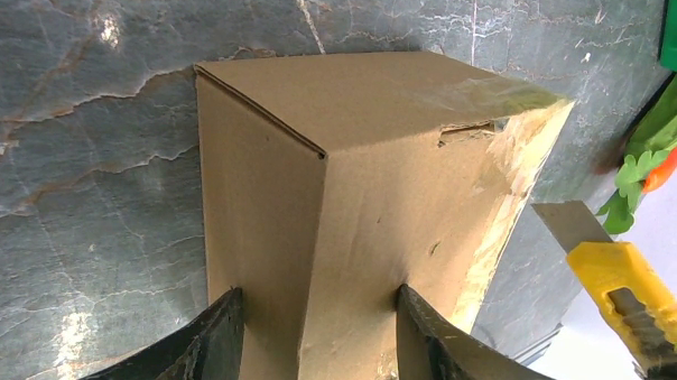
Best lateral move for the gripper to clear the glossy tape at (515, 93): left.
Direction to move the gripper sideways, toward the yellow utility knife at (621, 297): right.
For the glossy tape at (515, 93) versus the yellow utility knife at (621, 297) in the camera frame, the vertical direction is up.
